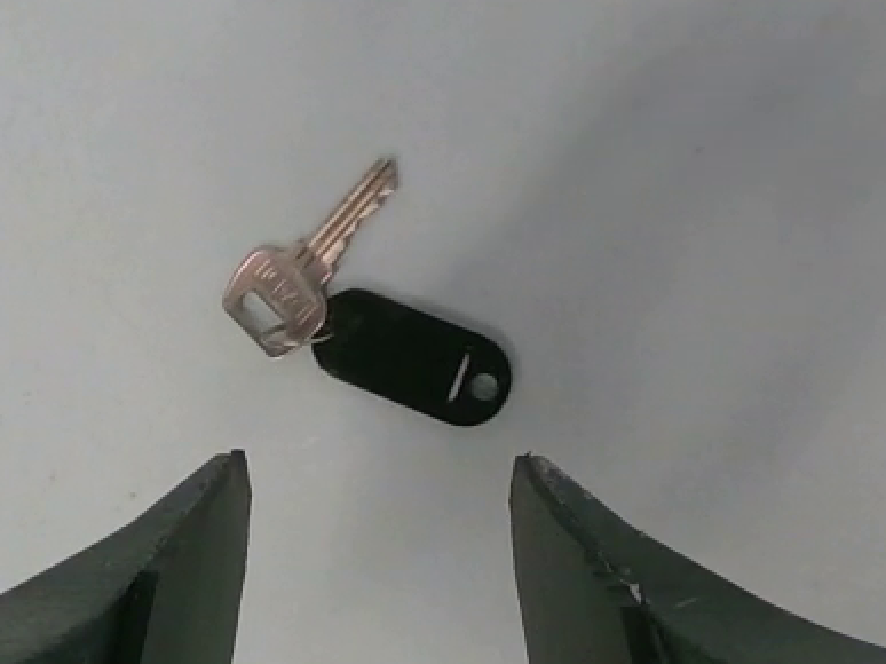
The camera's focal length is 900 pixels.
Operator: Reading the photo right to left like a line of Arabic text, do you come to the silver key at 275,289 after or before the photo's centre?
A: before
B: after
Robot: B
Operator: Switching this landscape shot to portrait by rotating it 90 degrees to the right, is the black tag at 424,362 above or below the silver key at 275,289?
A: below
B: above
Robot: A
